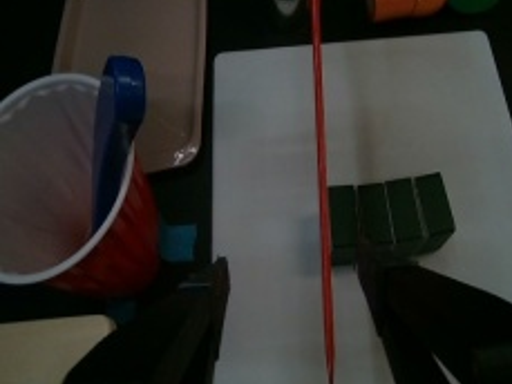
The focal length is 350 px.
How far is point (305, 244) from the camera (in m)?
0.28
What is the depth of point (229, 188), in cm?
30.2
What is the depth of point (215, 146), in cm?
31.4
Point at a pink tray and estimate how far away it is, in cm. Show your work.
Position in the image: (146, 1)
Endpoints: (57, 51), (204, 56)
Size in the image = sqrt((204 - 57)^2 + (56 - 51)^2) = 147 px
Real size ≈ 14.7 cm
Depth = focal length * real size / size in the image = 350 * 14.7 / 147 = 35.0 cm
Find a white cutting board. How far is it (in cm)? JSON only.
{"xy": [432, 103], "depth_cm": 31.7}
